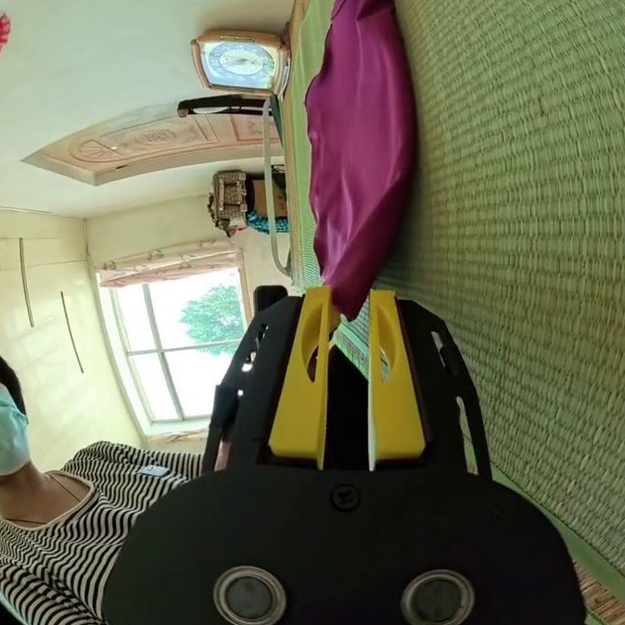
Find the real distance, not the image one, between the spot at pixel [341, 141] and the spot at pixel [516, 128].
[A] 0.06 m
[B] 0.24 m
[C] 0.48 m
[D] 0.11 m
[B] 0.24 m
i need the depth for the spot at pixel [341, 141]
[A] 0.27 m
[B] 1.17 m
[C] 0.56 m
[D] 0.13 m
[A] 0.27 m
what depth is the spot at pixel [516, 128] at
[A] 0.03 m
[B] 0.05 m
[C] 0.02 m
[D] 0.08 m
[D] 0.08 m
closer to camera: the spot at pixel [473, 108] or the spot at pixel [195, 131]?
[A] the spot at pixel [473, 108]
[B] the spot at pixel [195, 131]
[A] the spot at pixel [473, 108]
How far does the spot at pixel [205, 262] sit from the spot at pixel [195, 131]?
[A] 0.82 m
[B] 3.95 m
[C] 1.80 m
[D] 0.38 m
[C] 1.80 m
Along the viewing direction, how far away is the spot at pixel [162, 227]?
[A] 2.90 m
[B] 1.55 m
[A] 2.90 m
